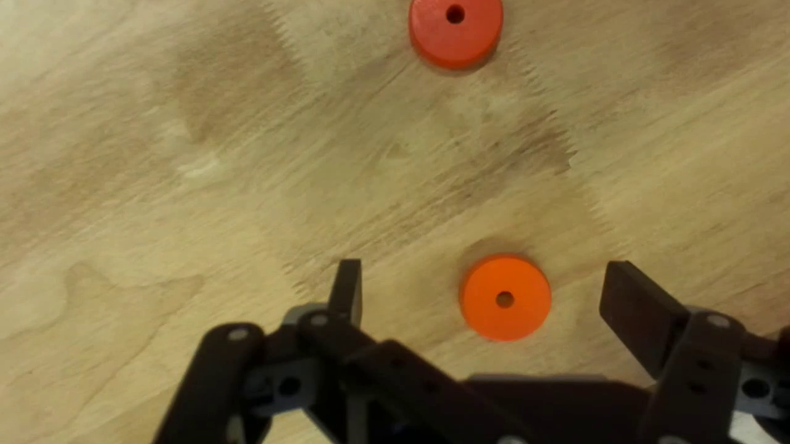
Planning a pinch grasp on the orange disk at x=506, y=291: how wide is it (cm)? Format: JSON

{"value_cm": 3.5}

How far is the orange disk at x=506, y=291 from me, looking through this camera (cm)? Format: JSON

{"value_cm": 18.2}

